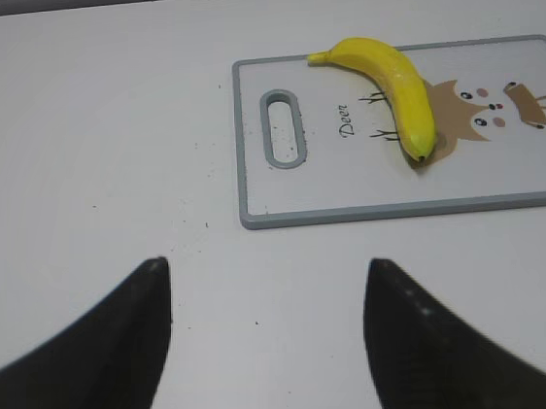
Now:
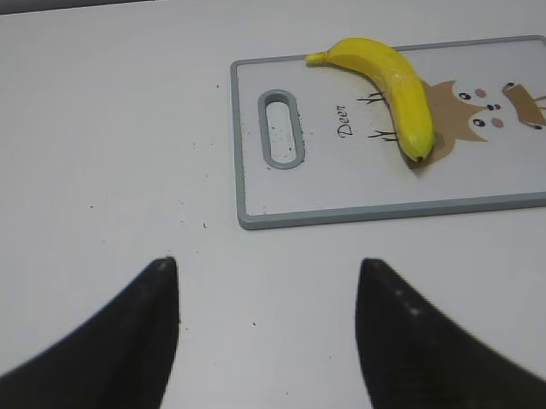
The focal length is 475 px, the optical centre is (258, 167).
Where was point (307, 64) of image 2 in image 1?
[309, 64]
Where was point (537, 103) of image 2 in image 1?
[539, 102]
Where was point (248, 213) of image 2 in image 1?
[250, 212]
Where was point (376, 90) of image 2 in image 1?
[378, 90]
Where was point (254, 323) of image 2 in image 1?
[256, 323]
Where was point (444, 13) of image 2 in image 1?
[446, 12]
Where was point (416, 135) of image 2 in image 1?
[418, 134]
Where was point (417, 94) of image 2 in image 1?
[418, 94]
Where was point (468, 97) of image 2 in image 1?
[470, 97]
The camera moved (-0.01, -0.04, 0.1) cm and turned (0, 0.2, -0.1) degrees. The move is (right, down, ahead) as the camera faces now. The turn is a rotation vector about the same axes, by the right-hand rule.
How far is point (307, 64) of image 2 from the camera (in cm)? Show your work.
Same point in image 1: (309, 64)
Lens distortion: small
Corrected for the turn = (309, 64) rotated by (0, -0.2, 0.1) degrees = (308, 64)
Parallax in x = 308 − 307 = 1 px, too small to triangulate
Estimated depth ≈ 53.5 cm
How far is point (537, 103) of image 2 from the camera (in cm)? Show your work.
Same point in image 1: (539, 102)
Lens distortion: small
Corrected for the turn = (539, 102) rotated by (0, -0.2, 0.1) degrees = (537, 103)
Parallax in x = 537 − 537 = 0 px, too small to triangulate
Estimated depth ≈ 47.4 cm
